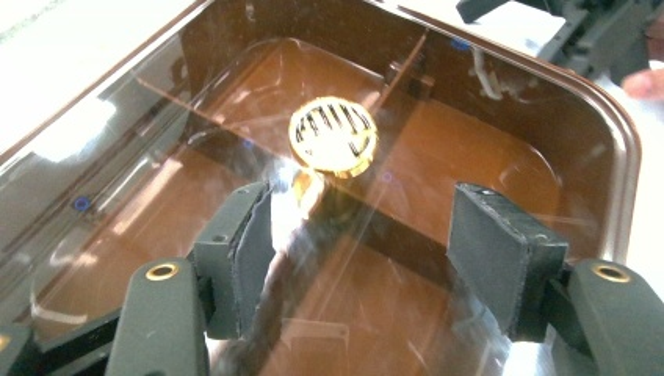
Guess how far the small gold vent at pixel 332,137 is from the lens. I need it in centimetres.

12.5

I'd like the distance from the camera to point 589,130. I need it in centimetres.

18.9

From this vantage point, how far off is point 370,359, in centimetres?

17.2

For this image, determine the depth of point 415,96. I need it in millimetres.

242

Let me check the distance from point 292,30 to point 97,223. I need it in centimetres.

18.9

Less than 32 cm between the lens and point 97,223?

Yes.

